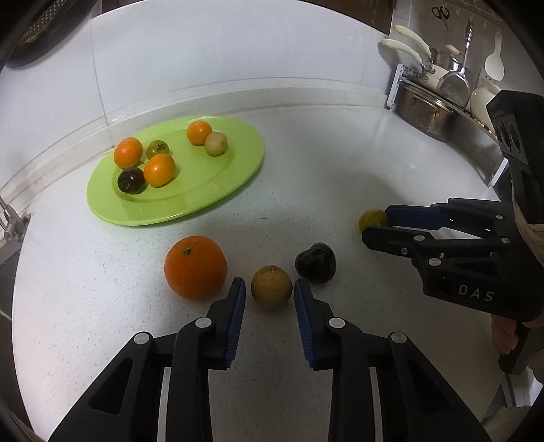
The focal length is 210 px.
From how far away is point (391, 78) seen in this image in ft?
1.411

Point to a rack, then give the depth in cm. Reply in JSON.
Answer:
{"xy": [392, 87], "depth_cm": 42.4}

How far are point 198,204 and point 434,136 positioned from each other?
621mm

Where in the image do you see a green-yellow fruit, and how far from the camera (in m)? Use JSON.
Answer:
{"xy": [372, 219], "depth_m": 0.154}

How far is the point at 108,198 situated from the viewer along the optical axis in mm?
164

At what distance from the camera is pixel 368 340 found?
2.68 inches

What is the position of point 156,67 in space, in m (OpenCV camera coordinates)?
(-0.173, -0.250, 0.212)

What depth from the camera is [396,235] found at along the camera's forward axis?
0.117 m

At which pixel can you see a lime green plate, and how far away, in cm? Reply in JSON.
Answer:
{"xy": [204, 190], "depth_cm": 17.8}

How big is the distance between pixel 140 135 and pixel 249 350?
306 millimetres

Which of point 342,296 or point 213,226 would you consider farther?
point 213,226

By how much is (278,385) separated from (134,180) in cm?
20.7

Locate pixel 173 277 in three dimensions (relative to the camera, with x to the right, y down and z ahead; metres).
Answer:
(-0.055, 0.027, 0.109)

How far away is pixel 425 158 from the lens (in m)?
0.301

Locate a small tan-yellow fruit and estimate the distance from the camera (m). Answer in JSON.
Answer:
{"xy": [271, 287], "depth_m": 0.112}

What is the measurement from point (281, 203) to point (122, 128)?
28.8cm

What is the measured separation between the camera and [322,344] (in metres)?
0.069

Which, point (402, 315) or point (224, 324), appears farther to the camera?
point (402, 315)

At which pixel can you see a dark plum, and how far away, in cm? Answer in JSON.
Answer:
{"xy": [315, 262], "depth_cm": 12.8}

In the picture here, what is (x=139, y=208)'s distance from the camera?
0.522ft

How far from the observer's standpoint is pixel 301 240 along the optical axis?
0.165m

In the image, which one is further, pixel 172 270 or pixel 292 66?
pixel 292 66
